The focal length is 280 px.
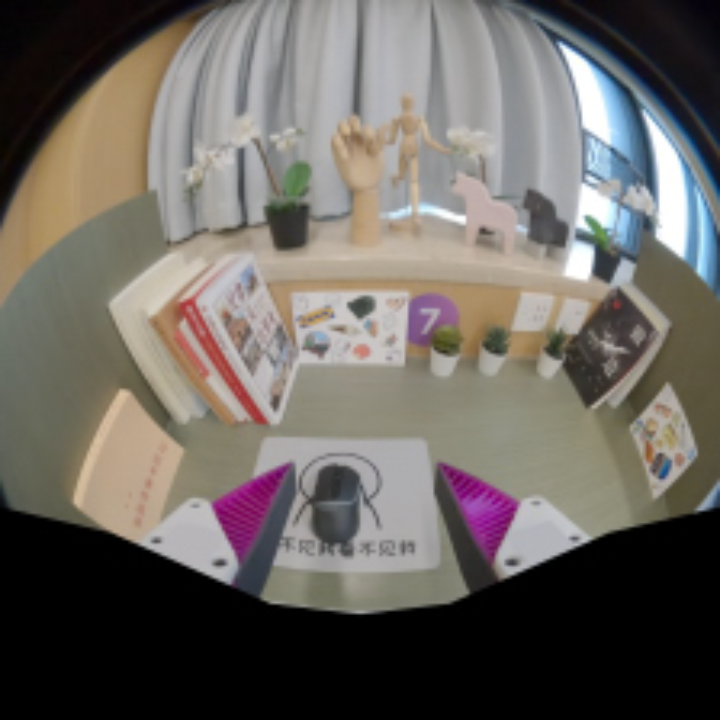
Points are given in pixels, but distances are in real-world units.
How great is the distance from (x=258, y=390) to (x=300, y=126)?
2.134ft

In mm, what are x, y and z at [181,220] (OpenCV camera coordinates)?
(-524, -407, 622)

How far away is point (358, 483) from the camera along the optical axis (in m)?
0.340

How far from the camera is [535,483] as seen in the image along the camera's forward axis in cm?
33.6

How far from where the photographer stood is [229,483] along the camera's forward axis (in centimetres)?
35.3

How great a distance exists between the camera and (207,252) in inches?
21.04

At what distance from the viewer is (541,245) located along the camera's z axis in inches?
18.11

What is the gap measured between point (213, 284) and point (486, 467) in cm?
46.2

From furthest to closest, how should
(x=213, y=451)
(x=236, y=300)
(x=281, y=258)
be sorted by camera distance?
(x=281, y=258)
(x=213, y=451)
(x=236, y=300)

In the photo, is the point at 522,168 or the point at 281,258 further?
the point at 522,168

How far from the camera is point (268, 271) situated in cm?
45.2

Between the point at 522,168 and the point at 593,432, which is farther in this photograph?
the point at 522,168

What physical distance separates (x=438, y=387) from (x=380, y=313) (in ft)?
0.559

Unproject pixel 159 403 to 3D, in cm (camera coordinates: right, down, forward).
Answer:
(-36.3, 8.0, 40.7)

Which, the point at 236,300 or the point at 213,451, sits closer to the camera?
the point at 236,300

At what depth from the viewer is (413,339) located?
53.6 cm

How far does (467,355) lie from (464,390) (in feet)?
0.322

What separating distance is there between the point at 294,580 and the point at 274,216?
55.4cm

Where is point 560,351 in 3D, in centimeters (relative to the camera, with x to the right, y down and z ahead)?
(42.2, -1.5, 48.2)

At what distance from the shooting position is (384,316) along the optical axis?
498 mm

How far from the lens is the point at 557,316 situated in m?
0.481

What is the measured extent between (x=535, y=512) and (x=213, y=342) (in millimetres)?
370

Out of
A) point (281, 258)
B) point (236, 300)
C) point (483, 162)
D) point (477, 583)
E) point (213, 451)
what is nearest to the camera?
point (477, 583)
